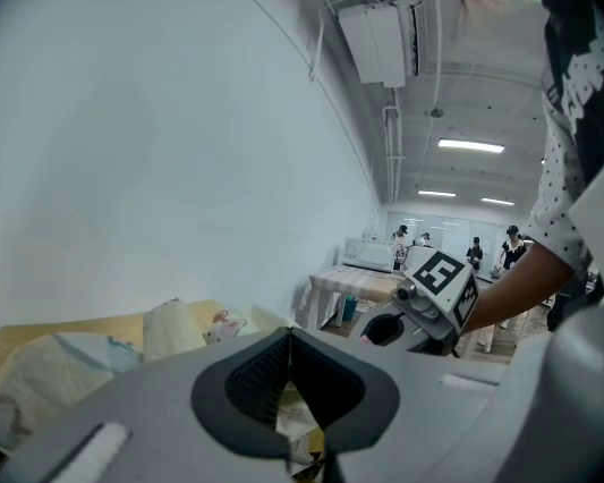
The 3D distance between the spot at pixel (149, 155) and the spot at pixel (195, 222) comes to 0.22 metres.
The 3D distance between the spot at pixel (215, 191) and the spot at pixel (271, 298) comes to 0.57 metres.
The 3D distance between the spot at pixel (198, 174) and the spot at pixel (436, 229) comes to 5.41 metres.
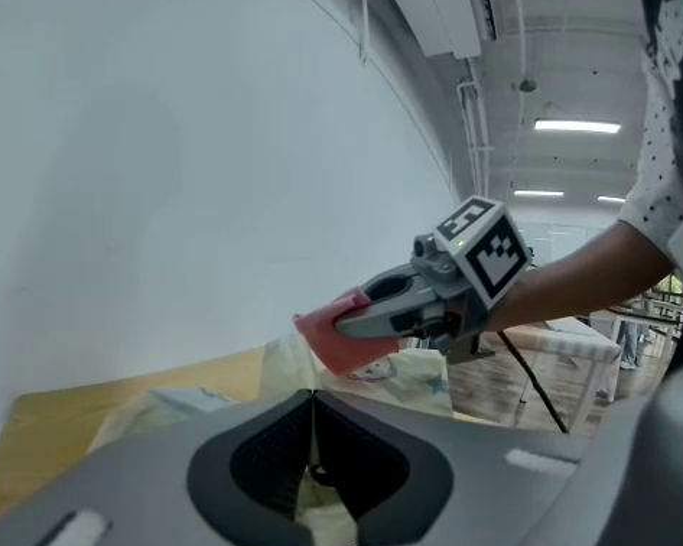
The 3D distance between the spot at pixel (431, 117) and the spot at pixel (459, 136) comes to 1.11 metres.
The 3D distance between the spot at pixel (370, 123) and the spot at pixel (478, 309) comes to 1.10 metres.
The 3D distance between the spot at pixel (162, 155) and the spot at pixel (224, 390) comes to 0.48 metres.
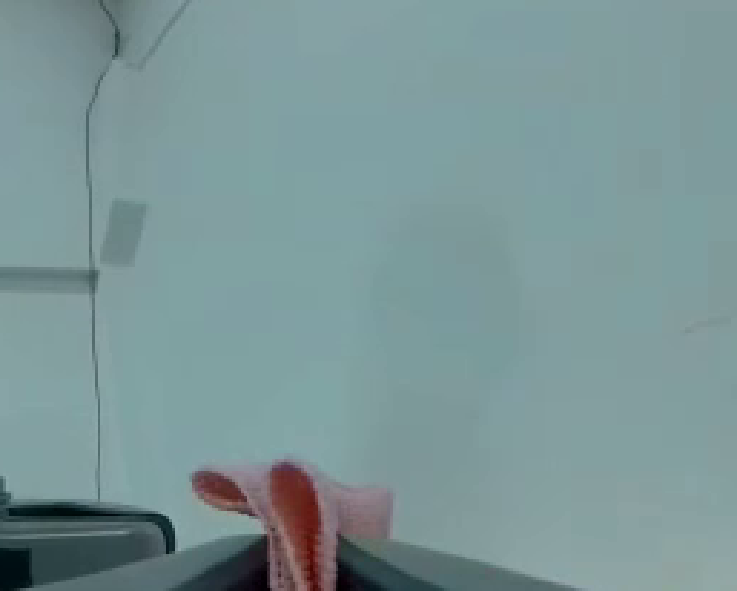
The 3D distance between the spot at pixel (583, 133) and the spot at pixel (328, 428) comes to 0.56 metres.
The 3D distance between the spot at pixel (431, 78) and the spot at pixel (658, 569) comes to 0.68 metres.
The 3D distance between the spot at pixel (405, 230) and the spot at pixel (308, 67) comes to 0.37 metres.
